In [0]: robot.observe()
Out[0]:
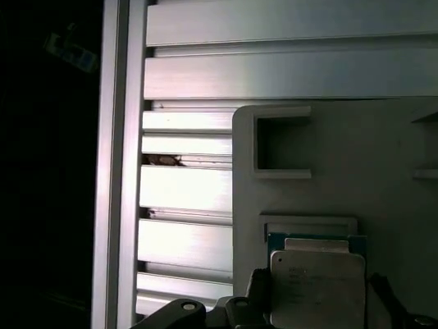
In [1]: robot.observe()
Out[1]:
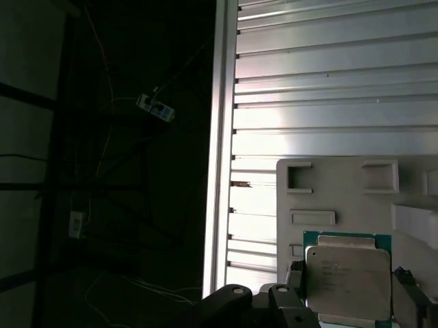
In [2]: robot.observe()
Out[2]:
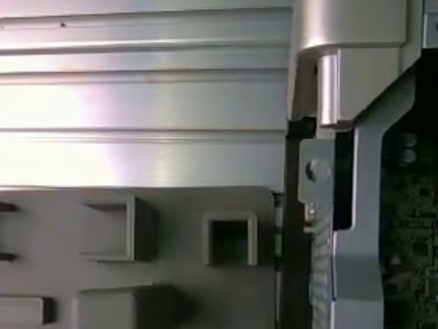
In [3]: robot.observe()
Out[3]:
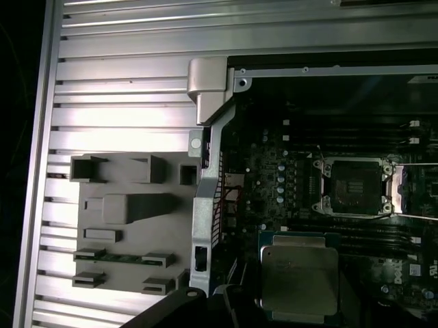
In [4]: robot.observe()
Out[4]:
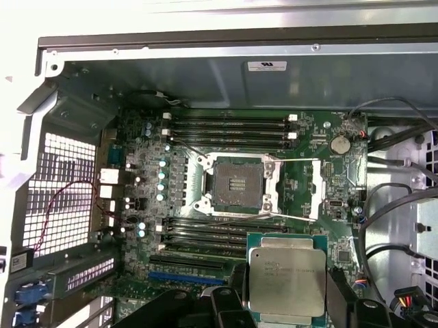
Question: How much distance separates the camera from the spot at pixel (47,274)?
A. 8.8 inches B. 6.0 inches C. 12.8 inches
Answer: A.

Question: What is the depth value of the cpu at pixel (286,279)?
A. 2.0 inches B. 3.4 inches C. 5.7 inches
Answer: C.

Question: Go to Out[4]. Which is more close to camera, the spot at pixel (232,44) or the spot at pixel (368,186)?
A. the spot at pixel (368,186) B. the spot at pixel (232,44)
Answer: B.

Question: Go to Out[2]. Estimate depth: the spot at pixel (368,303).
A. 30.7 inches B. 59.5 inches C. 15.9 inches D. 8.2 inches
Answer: D.

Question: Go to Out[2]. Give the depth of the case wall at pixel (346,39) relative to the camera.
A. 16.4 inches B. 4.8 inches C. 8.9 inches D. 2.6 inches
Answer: C.

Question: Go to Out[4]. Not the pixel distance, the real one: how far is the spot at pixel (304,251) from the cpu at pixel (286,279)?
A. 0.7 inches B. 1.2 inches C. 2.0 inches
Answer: A.

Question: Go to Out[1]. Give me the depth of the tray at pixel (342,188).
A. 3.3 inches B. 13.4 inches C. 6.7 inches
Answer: B.

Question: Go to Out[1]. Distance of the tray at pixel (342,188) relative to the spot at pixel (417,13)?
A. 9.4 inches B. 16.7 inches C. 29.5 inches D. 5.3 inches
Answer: A.

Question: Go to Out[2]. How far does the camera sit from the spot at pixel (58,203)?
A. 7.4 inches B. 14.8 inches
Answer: B.

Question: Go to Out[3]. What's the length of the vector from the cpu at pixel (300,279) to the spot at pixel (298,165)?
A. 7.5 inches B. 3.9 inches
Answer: A.

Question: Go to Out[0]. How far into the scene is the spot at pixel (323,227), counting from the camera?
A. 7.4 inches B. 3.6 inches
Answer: A.

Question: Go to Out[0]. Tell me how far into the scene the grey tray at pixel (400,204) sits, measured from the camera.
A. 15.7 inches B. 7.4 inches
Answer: B.

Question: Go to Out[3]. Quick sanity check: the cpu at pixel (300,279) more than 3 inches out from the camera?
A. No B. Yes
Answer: B.

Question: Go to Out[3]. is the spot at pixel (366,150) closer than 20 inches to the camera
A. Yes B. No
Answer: A.

